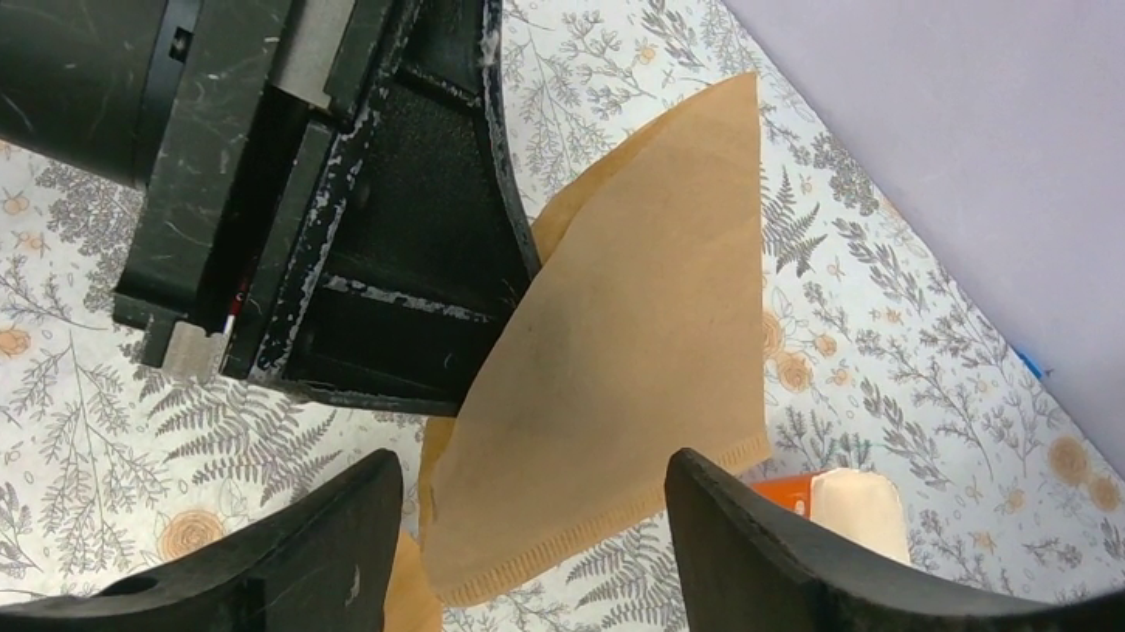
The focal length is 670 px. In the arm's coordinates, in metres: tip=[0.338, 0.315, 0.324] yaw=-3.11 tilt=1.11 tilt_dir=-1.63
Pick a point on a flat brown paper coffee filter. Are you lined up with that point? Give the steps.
Flat brown paper coffee filter: pixel (633, 357)
Going straight down, the gripper lands at: (522, 467)
Gap right in the image ≈ 0.026 m
Gap up in the image ≈ 0.026 m
Image right, in the arm's axes = (cos(yaw), sin(yaw)) = (cos(-3.11), sin(-3.11)) = (-1.000, -0.032)
Image up, in the arm's axes = (-sin(yaw), cos(yaw)) = (0.032, -1.000)
Move = gap right × image right + gap up × image up = 0.026 × (-1.000, -0.032) + 0.026 × (0.032, -1.000) = (-0.025, -0.027) m
Goal = tip + move = (0.338, 0.315) + (-0.025, -0.027) = (0.313, 0.288) m
Length of the move = √((-0.025)² + (-0.027)²) = 0.037 m
Lined up (within 0.02 m)? 0.037 ≥ 0.02, so no
